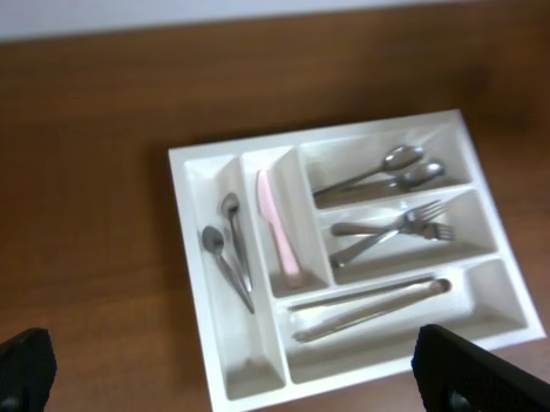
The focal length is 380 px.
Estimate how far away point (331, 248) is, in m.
0.54
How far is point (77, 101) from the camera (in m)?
0.56
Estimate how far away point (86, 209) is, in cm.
52.2
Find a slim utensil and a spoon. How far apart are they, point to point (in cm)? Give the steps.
Slim utensil: at (419, 291), depth ≈ 53.0 cm
Spoon: at (214, 241), depth ≈ 51.9 cm
Difference across the image ≈ 29.5 cm
Depth difference = 53.0 - 51.9 = 1.1 cm
Straight-line distance = √(difference across the image² + depth difference²) = √(29.5² + 1.1²) = 29.5 cm
